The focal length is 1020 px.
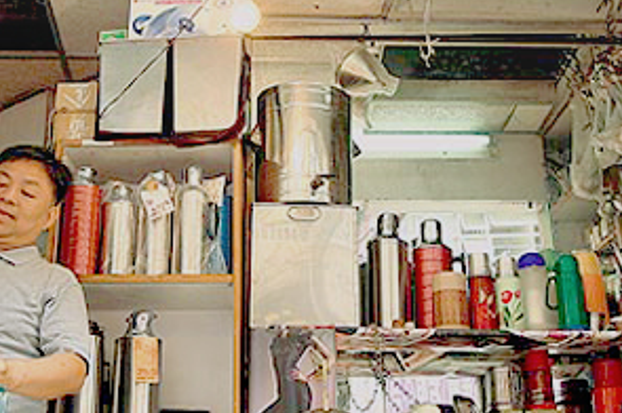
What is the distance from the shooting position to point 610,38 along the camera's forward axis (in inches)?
191

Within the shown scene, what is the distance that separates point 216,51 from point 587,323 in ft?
6.27

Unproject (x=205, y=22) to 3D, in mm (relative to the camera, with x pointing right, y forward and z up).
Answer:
(-407, 3882, 712)

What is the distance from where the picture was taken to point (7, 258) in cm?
297

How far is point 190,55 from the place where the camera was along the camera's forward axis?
3794 mm

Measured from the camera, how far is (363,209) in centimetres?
504

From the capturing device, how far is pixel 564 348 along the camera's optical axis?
4.39 meters

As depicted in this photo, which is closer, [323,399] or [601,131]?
[323,399]

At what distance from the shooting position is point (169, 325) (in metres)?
3.95

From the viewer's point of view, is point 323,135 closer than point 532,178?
Yes

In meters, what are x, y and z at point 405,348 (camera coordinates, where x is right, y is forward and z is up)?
(0.40, 4.29, -0.59)

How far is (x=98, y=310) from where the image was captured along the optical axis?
3878 mm

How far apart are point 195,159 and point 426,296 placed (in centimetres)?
116

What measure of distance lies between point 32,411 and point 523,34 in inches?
122

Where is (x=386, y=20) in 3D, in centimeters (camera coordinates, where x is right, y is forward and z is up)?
(36, 482, 89)

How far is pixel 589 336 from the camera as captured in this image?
4.22 metres

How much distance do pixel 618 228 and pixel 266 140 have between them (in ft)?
5.58

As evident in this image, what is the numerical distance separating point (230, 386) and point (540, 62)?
94.5 inches

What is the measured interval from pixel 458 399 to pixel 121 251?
66.5 inches

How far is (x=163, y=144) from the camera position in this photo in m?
3.76

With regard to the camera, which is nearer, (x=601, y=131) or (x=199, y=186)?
(x=199, y=186)
